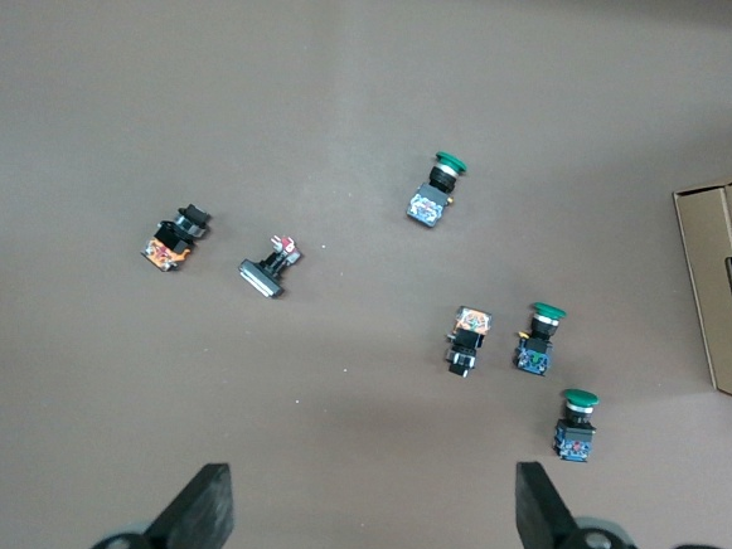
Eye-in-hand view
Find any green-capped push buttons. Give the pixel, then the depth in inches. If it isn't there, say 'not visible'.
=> x=538, y=339, 21.7 inches
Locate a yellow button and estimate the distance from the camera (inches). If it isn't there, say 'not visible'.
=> not visible
